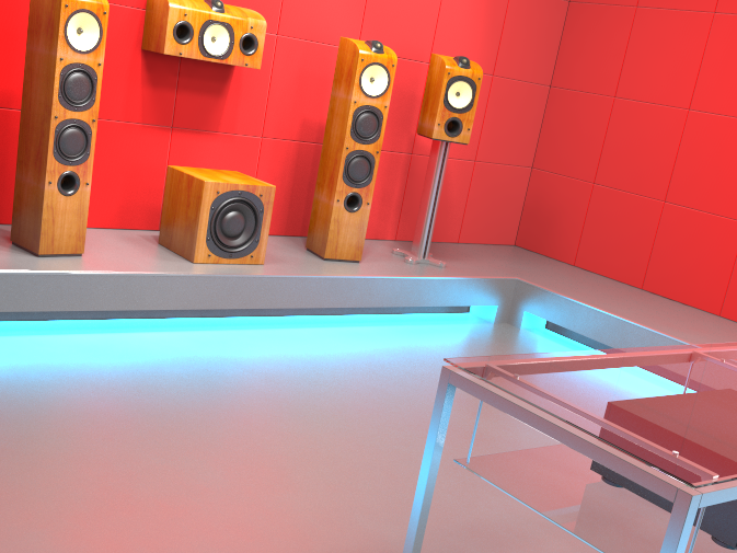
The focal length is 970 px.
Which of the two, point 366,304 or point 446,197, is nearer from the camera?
point 366,304

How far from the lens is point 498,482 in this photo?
5.98 ft

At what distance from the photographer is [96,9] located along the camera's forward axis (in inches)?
145

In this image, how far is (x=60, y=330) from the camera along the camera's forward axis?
375cm

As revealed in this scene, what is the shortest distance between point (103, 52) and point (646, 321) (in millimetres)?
2743

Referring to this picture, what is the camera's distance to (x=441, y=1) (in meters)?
5.37

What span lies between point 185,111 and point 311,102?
0.72 m

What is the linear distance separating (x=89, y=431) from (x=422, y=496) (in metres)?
1.38

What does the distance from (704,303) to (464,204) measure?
4.93 ft

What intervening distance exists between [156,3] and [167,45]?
212 mm

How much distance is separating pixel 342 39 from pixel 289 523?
2787 millimetres

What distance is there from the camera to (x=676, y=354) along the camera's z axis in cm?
218

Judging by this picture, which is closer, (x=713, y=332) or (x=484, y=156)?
(x=713, y=332)

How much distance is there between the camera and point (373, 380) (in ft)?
12.6

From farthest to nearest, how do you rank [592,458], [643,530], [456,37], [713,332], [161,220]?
[456,37] → [713,332] → [161,220] → [643,530] → [592,458]

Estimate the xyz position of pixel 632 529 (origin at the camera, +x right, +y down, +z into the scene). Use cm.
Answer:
(47, 45, 172)

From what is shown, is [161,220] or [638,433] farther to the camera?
[161,220]

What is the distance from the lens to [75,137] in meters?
3.75

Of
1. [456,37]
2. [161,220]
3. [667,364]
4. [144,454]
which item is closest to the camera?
[667,364]

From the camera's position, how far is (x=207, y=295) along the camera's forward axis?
4030 millimetres

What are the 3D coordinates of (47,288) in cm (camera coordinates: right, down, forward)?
(-120, 4, 360)

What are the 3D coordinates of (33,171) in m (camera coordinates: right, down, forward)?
(-1.30, -0.41, 3.77)

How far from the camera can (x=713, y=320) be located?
501 centimetres
